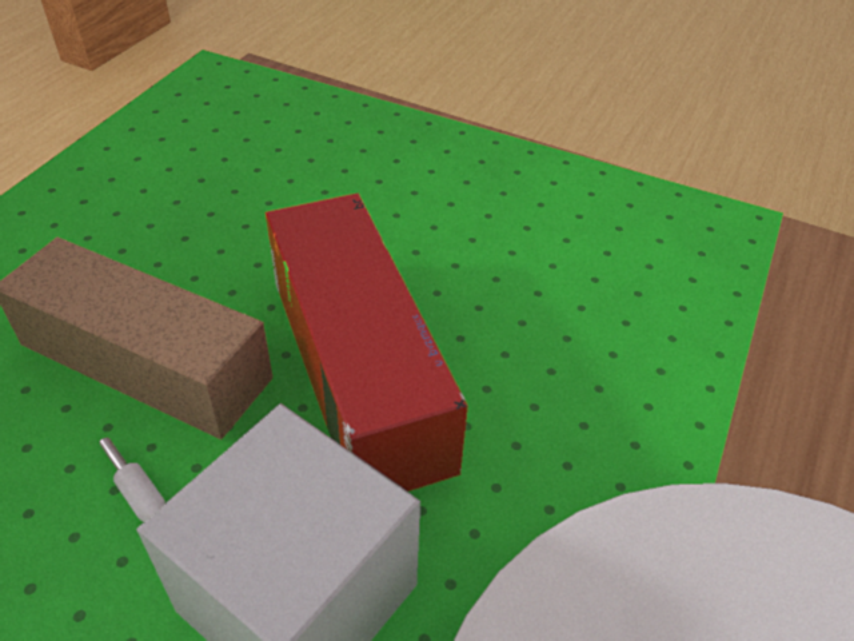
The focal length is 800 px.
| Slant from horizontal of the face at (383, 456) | 90° |
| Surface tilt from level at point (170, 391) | 90° |
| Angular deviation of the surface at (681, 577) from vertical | 65° |
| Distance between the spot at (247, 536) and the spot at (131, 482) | 3.2 inches |
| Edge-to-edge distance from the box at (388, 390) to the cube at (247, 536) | 0.3 inches |
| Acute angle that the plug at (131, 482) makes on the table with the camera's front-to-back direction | 42° |
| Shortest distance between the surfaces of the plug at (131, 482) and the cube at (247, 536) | 1.0 inches |
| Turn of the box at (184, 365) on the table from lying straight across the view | 27° |
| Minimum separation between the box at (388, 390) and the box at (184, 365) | 0.5 inches |
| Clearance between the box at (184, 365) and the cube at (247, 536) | 1.5 inches |
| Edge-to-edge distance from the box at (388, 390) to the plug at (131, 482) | 2.4 inches |
